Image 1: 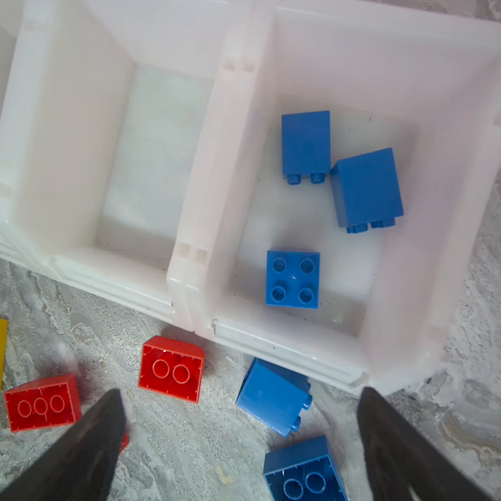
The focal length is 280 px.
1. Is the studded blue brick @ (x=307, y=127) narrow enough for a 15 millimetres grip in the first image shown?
no
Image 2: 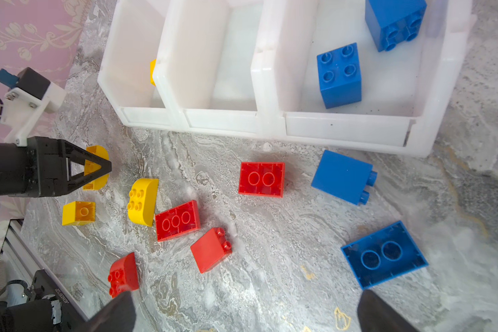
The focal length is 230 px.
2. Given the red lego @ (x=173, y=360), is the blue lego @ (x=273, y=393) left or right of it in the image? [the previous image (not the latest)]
right
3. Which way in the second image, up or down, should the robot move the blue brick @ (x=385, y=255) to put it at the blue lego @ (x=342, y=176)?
up
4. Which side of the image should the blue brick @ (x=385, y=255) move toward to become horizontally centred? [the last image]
left
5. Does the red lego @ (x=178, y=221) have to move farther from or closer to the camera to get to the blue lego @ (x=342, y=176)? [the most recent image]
closer
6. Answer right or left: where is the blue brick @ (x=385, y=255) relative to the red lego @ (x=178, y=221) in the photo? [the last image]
right
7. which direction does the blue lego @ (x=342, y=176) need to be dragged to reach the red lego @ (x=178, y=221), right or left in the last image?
left
